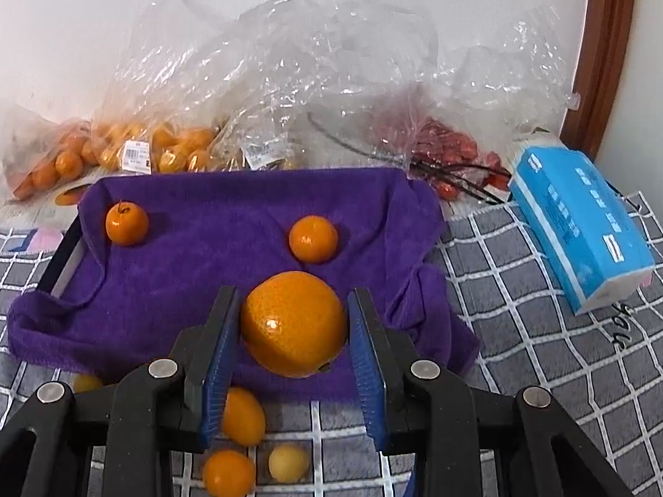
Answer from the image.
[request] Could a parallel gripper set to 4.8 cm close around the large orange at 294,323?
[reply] Yes.
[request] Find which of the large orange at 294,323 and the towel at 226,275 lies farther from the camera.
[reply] towel
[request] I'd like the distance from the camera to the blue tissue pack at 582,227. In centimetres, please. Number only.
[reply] 23.9
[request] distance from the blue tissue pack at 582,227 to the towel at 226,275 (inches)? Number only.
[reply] 11.9
